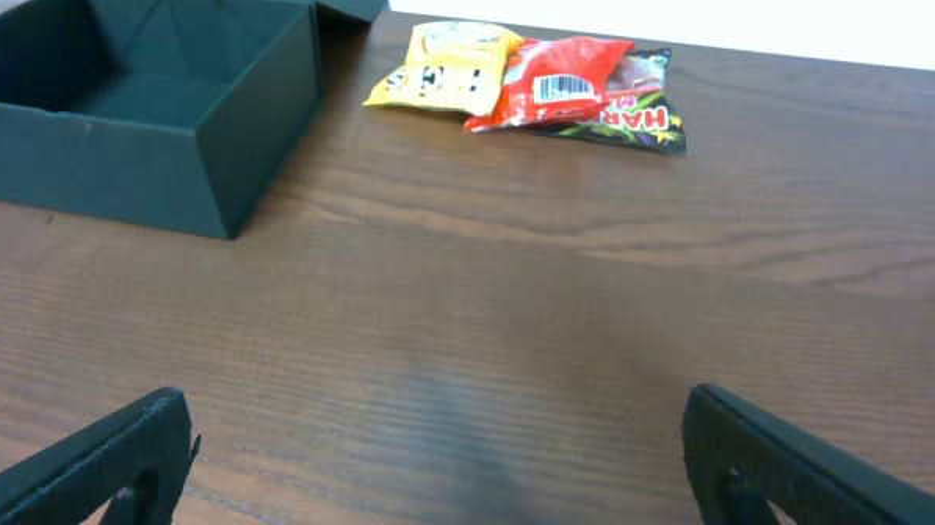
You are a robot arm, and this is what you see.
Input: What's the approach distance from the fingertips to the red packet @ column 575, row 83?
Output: The red packet @ column 575, row 83: 32.4 cm.
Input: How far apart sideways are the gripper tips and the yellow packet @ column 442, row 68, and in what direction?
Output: Approximately 0.8 cm to the right.
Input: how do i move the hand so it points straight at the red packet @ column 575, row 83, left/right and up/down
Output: Approximately 10.7 cm to the right and 2.0 cm up.
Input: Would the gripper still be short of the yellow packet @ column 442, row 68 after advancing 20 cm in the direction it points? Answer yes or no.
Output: Yes.
